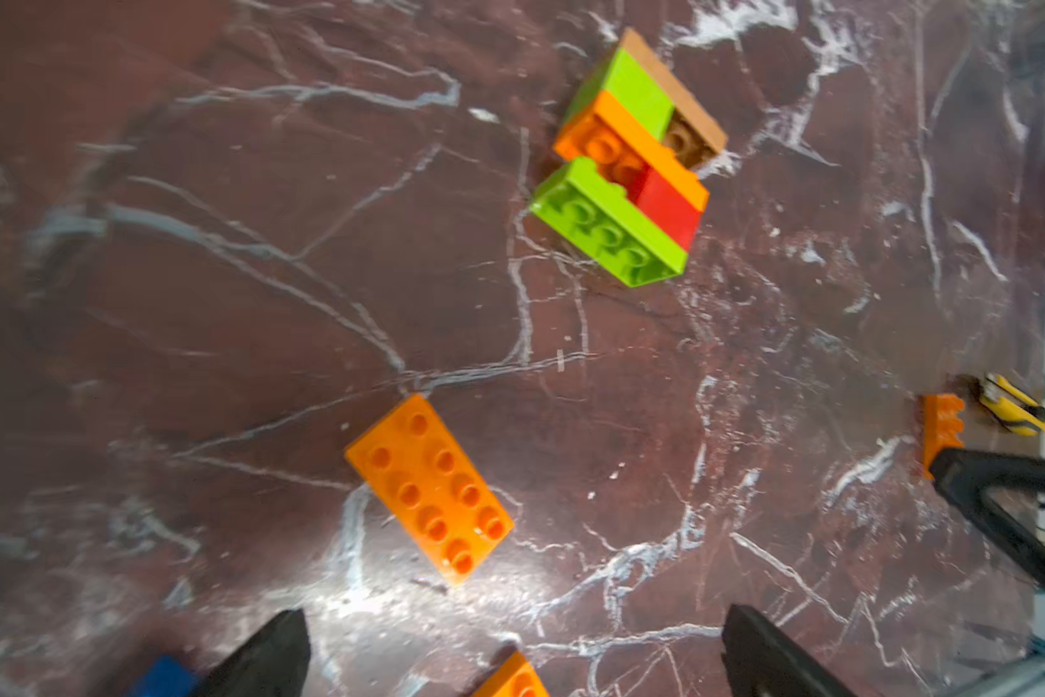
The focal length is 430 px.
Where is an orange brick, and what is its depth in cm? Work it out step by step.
Location: (407, 456)
Endpoints: (380, 421), (488, 554)
Span in pixels = sqrt((488 - 380)^2 + (554 - 421)^2) = 171 px
Real span ≈ 6.4 cm
Distance from the camera = focal length * real span / span in pixels = 430 * 6.4 / 171 = 16.1 cm
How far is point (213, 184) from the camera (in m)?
0.13
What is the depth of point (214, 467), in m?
0.13
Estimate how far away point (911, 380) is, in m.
0.34
